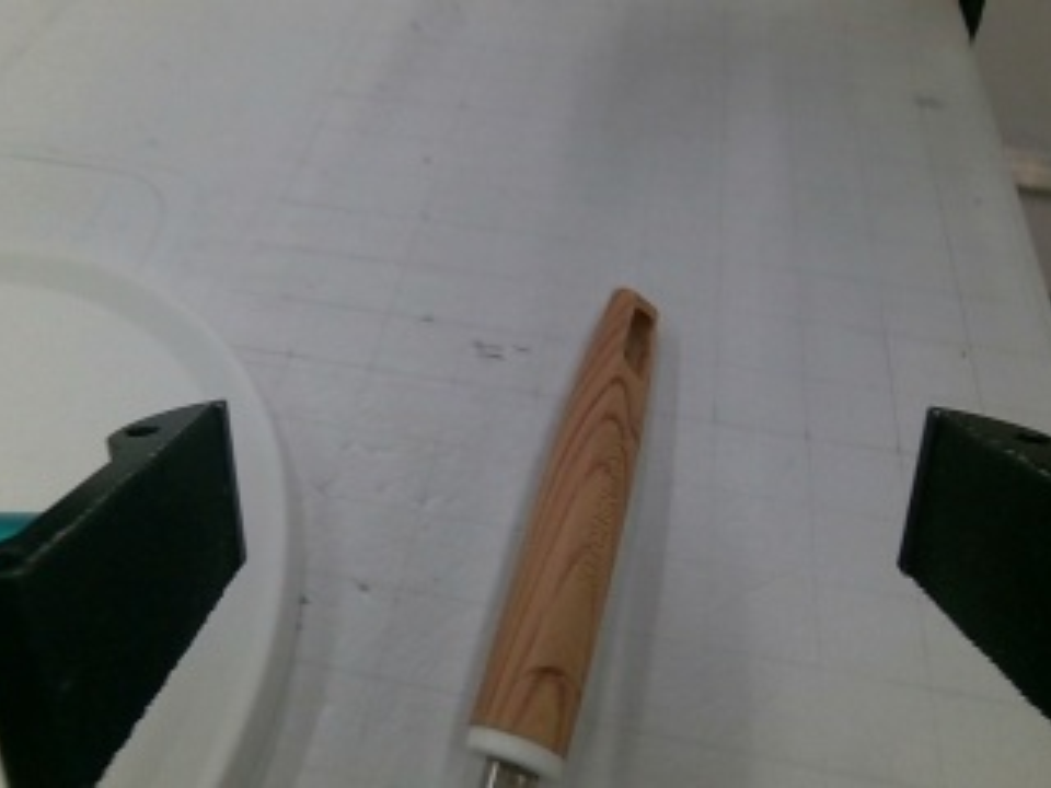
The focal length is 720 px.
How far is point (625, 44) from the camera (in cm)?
27.8
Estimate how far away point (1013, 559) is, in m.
0.077
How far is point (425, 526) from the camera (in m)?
0.173
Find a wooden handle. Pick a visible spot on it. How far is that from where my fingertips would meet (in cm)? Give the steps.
Where the fingertips would meet: pixel (560, 441), depth ≈ 11.4 cm
Wooden handle: pixel (576, 543), depth ≈ 14.9 cm
Forward = object depth - fingertip depth = 14.9 - 11.4 = 3.5 cm
Right of the fingertips ≈ 0.6 cm
Down from the fingertips ≈ 2.4 cm
Total distance = √(forward² + right² + down²) = √(3.5² + 0.6² + 2.4²) = 4.3 cm
